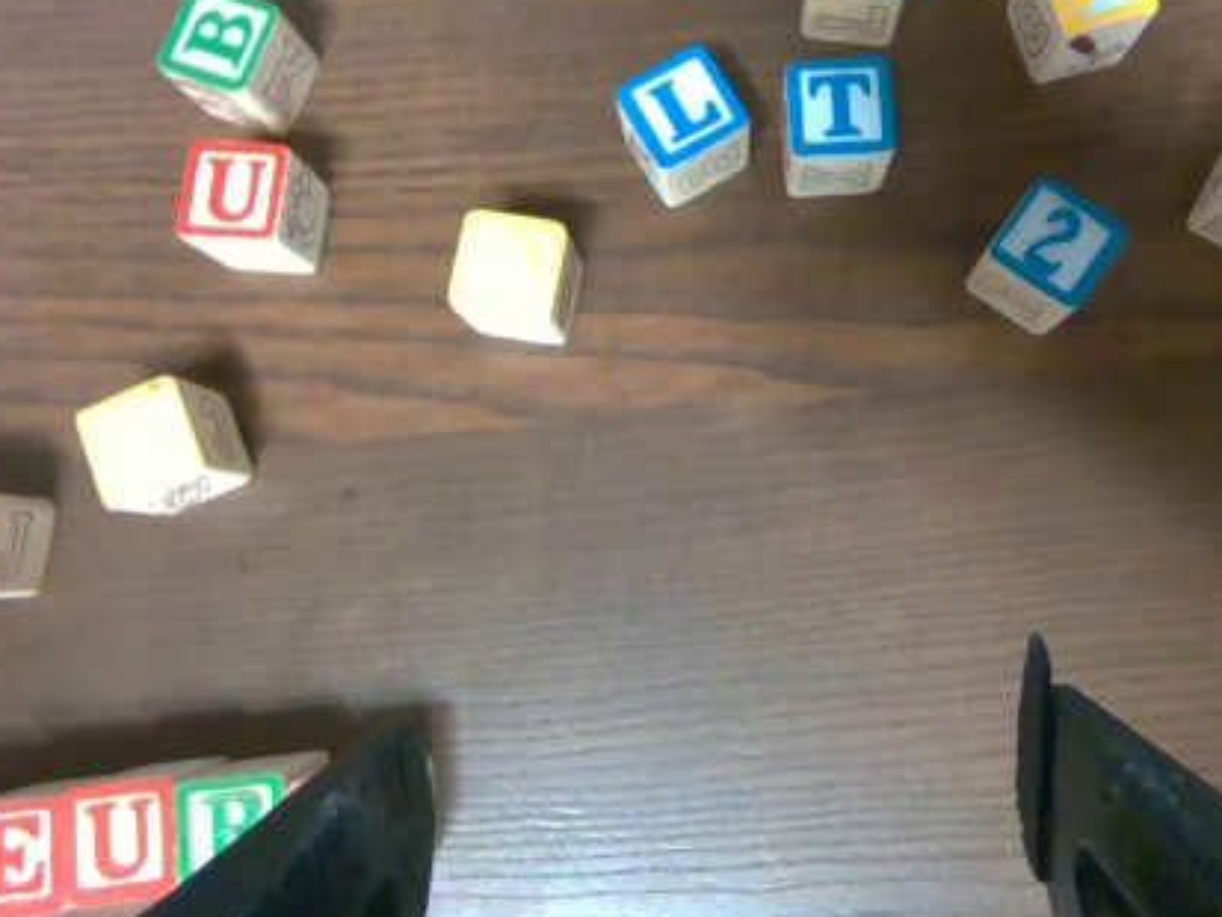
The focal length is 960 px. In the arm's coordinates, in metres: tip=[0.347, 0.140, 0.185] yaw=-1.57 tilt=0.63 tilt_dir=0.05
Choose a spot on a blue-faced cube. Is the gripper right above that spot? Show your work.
Blue-faced cube: pixel (679, 107)
Spot straight below the gripper: (731, 686)
Gap right in the image ≈ -0.016 m
Gap up in the image ≈ 0.165 m
Image right, in the arm's axes = (cos(yaw), sin(yaw)) = (cos(-1.57), sin(-1.57)) = (0.001, -1.000)
Image up, in the arm's axes = (-sin(yaw), cos(yaw)) = (1.000, 0.001)
Move = gap right × image right + gap up × image up = -0.016 × (0.001, -1.000) + 0.165 × (1.000, 0.001) = (0.165, 0.016) m
Target = tip + move = (0.347, 0.140) + (0.165, 0.016) = (0.512, 0.156) m
Distance to move = √(0.165² + 0.016²) = 0.166 m
Lined up (within 0.02 m)? 0.166 ≥ 0.02, so no
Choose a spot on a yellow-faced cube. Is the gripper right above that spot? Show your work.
Yellow-faced cube: pixel (167, 454)
Spot straight below the gripper: (731, 686)
Gap right in the image ≈ -0.158 m
Gap up in the image ≈ 0.062 m
Image right, in the arm's axes = (cos(yaw), sin(yaw)) = (cos(-1.57), sin(-1.57)) = (0.001, -1.000)
Image up, in the arm's axes = (-sin(yaw), cos(yaw)) = (1.000, 0.001)
Move = gap right × image right + gap up × image up = -0.158 × (0.001, -1.000) + 0.062 × (1.000, 0.001) = (0.062, 0.158) m
Target = tip + move = (0.347, 0.140) + (0.062, 0.158) = (0.409, 0.298) m
Distance to move = √(0.062² + 0.158²) = 0.170 m
Lined up (within 0.02 m)? 0.170 ≥ 0.02, so no
